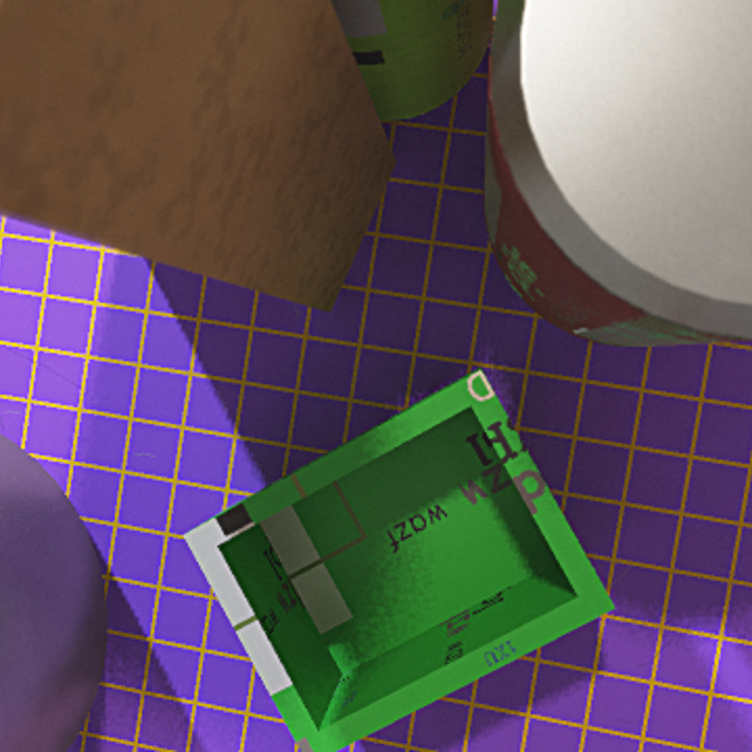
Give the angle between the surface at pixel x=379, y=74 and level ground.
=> 90 deg
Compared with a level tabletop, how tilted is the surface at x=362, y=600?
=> 0 deg
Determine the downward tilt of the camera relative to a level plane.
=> 83 deg
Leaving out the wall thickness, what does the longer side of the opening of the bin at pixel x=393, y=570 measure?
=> 0.064 metres
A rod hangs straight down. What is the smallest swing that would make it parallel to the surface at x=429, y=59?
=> 0 deg
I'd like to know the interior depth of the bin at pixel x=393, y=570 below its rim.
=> 0.034 metres
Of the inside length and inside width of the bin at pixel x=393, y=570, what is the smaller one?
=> 0.046 metres
